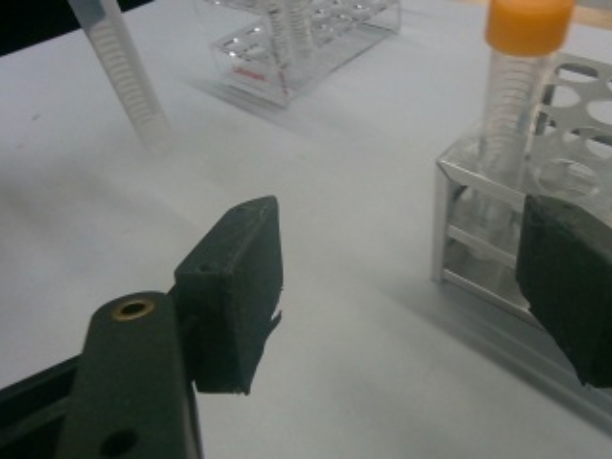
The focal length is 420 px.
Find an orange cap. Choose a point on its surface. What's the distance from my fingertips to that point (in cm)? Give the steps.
Where the fingertips would meet: pixel (403, 261), depth ≈ 11.2 cm
Orange cap: pixel (526, 23), depth ≈ 10.1 cm
Forward = object depth − fingertip depth = 10.1 − 11.2 = -1.1 cm
Right of the fingertips ≈ 2.9 cm
Down from the fingertips ≈ -5.9 cm
Distance = √(forward² + right² + down²) = √((-1.1)² + 2.9² + (-5.9)²) = 6.7 cm
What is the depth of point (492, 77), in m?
0.120
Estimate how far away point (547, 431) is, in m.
0.153
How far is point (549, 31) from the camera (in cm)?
10.2
